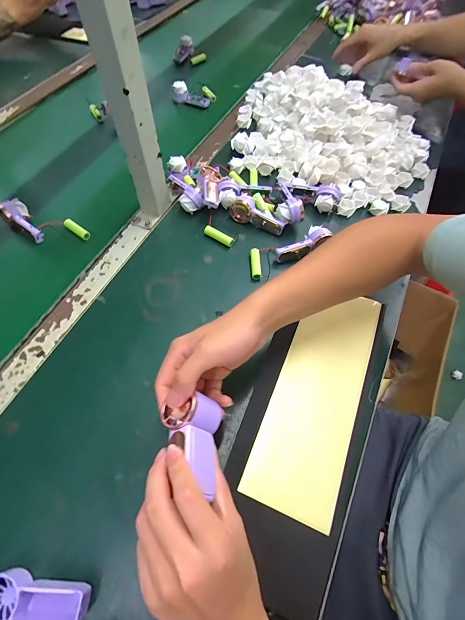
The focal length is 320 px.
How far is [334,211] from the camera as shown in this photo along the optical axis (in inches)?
21.60

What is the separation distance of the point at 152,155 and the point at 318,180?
0.943 ft

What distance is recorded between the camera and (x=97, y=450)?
0.366 m

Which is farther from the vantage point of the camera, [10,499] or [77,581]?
[10,499]

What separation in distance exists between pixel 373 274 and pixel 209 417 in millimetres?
234

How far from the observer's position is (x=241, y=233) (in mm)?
521

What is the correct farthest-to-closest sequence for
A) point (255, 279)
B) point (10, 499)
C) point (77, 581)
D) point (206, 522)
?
point (255, 279), point (10, 499), point (77, 581), point (206, 522)

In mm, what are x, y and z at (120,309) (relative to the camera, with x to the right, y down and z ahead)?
(-157, -1, 447)

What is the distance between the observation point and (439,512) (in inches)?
13.68

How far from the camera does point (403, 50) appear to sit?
2.727ft

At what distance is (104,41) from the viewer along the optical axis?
335 mm

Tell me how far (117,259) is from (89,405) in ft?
0.727

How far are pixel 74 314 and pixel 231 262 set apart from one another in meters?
0.240

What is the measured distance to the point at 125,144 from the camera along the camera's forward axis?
0.440 m

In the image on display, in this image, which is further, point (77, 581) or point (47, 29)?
point (47, 29)

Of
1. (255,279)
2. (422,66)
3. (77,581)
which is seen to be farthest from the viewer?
(422,66)

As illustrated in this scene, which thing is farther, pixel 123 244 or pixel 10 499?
pixel 123 244

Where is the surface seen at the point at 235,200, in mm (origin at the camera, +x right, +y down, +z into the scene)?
(4, -176, 517)

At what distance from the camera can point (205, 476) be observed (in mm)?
271

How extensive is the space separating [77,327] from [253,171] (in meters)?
0.400

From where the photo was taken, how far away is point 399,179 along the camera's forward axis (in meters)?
0.590

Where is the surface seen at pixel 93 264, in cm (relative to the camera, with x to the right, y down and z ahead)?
(-21.5, -7.1, 49.8)

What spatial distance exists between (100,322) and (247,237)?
258mm
